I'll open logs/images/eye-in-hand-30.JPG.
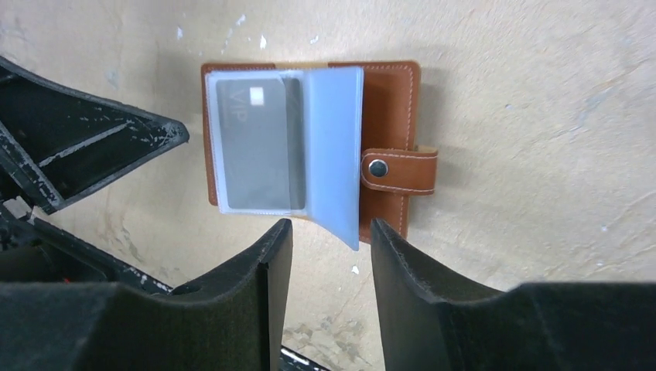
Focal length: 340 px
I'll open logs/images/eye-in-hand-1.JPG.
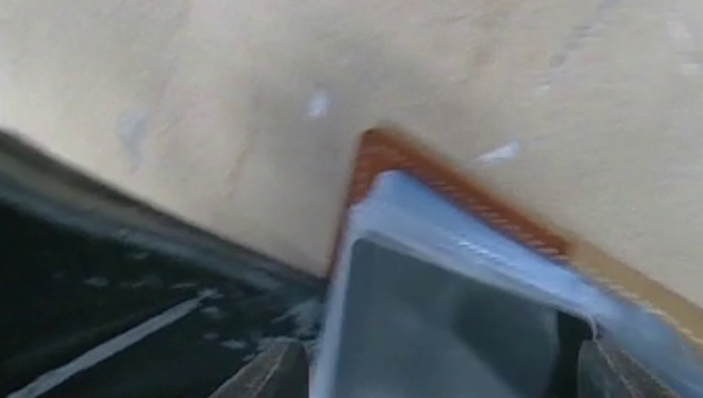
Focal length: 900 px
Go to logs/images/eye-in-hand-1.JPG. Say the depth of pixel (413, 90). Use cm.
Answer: Somewhere near 18.9 centimeters.
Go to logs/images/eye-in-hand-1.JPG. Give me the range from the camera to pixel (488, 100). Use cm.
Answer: Around 17.5 centimeters.
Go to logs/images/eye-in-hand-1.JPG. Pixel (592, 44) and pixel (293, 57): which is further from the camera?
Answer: The farther one is pixel (293, 57).
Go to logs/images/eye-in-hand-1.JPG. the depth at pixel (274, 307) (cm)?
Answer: Roughly 18.5 centimeters from the viewpoint.
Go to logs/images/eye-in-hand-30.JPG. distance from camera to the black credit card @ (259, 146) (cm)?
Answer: Around 22.3 centimeters.
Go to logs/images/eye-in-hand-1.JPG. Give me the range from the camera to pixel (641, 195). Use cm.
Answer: Around 15.0 centimeters.
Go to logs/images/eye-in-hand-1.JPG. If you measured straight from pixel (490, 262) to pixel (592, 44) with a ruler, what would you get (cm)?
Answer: Straight line: 4.4 centimeters.
